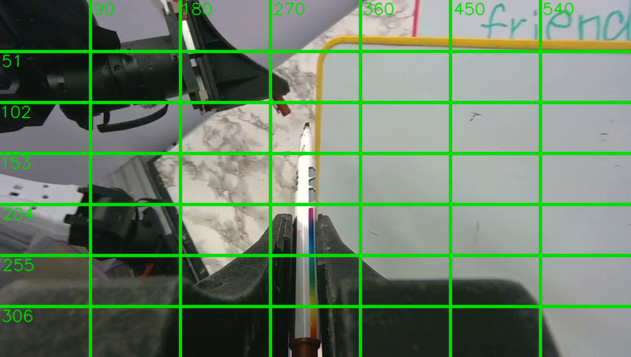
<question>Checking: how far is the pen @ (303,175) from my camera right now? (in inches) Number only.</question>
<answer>6.3</answer>
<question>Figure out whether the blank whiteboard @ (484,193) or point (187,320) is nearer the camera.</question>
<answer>point (187,320)</answer>
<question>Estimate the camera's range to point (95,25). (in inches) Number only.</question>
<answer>10.2</answer>
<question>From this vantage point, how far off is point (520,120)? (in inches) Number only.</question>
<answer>8.4</answer>
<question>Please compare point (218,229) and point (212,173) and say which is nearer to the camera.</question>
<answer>point (218,229)</answer>
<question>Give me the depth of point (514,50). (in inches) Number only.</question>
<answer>7.9</answer>
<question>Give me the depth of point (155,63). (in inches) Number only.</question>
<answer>11.2</answer>
